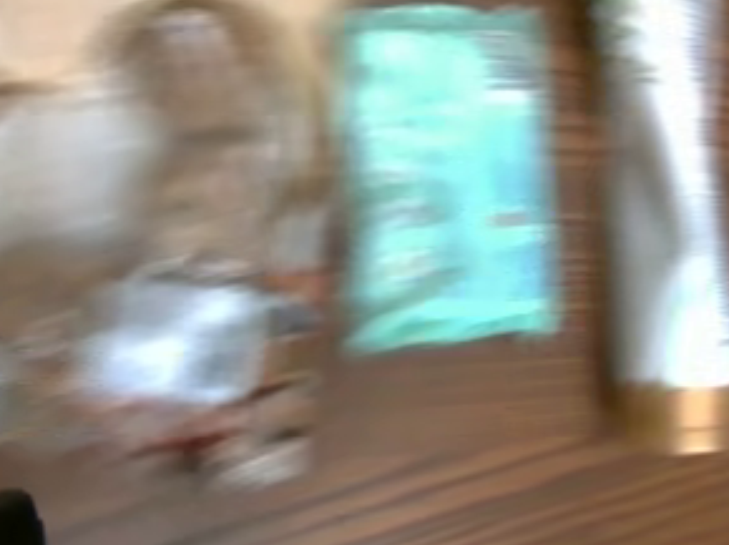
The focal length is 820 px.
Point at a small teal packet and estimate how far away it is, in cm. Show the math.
Location: (443, 111)
Edge pixels: (445, 5), (453, 341)
Apparent size = √((453 - 445)² + (341 - 5)²) = 336 px
Physical size ≈ 12.2 cm
Depth = focal length · physical size / apparent size = 820 · 12.2 / 336 = 29.8 cm
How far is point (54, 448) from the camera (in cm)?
28.1
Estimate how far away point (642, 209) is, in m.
0.312
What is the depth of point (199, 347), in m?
0.266
